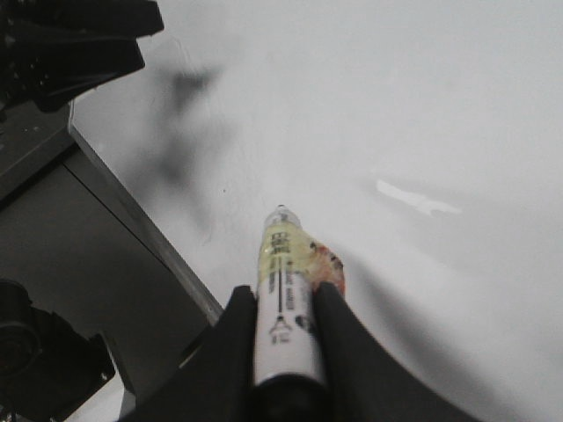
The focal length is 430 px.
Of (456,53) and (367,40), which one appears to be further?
(367,40)

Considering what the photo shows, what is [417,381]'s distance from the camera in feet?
0.235

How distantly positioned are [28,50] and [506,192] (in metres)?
0.274

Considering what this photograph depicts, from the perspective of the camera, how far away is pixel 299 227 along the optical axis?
0.486 ft

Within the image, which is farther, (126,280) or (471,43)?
(126,280)

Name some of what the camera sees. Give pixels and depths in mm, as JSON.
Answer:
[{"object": "board", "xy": [422, 105], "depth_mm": 210}, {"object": "white marker", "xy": [281, 251], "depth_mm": 126}]

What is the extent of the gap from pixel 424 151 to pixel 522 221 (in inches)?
2.19

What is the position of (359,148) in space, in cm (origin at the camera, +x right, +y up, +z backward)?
(4.2, 3.0, -24.3)

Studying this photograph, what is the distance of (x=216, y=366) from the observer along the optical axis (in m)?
0.077

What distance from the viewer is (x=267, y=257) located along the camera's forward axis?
4.98 inches

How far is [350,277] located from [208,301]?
176 mm

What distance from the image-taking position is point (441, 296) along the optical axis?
197 mm

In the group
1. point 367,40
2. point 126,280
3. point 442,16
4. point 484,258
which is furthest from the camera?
point 126,280

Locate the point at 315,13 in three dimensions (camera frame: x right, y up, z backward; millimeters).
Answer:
(20, 122, -281)

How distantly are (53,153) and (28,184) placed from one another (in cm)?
9.3

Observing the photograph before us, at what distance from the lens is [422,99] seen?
0.210 meters

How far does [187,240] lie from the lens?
0.423 m

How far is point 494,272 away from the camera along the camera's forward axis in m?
0.178
